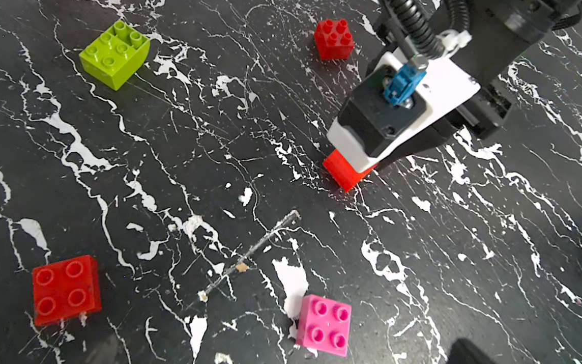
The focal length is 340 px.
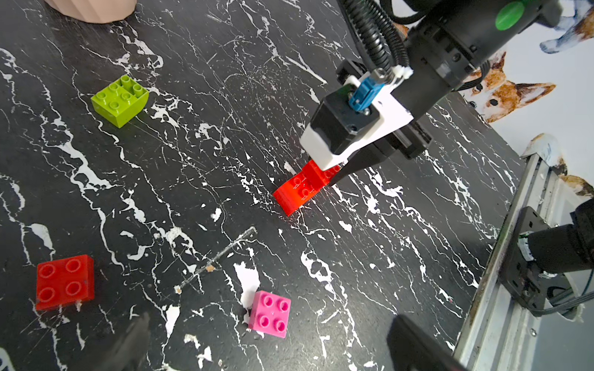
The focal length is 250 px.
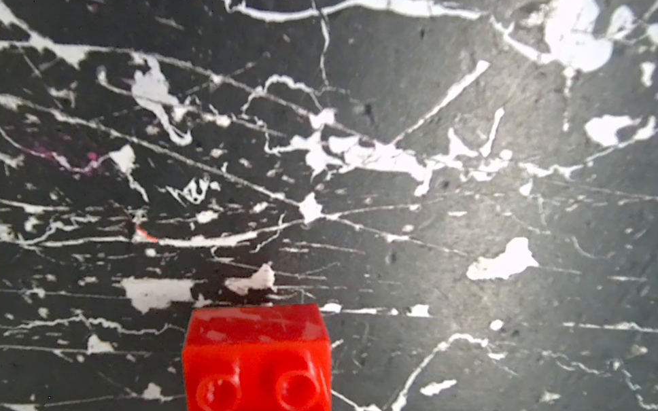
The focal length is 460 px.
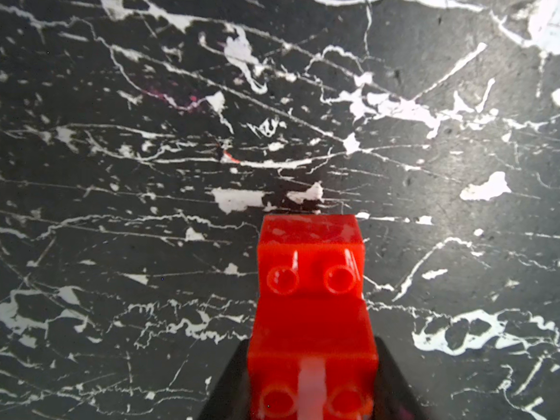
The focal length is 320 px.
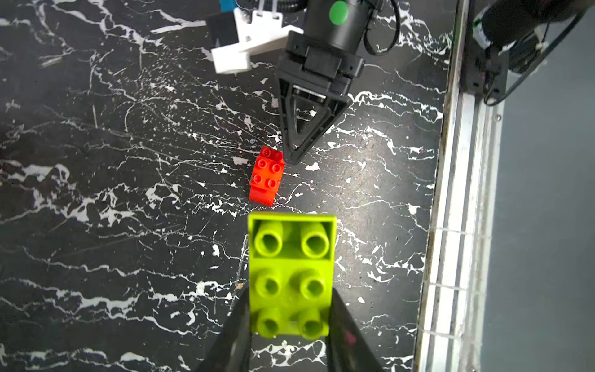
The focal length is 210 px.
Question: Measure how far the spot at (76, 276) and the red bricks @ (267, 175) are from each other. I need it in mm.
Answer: around 255 millimeters

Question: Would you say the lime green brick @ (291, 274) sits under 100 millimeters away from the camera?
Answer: yes

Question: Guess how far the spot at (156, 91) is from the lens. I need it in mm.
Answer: around 275 millimeters

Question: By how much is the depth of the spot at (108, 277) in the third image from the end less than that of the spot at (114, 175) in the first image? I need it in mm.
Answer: 137 millimeters

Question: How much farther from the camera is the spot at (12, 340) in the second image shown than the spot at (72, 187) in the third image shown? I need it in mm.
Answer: 44 millimeters

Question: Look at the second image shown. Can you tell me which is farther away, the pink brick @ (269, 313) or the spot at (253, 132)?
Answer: the spot at (253, 132)

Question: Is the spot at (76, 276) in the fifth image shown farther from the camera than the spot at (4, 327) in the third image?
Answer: yes

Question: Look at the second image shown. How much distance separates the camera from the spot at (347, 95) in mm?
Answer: around 161 millimeters

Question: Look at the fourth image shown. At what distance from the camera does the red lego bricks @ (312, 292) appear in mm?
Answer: around 90 millimeters

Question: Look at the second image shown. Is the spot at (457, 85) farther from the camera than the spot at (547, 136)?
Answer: no

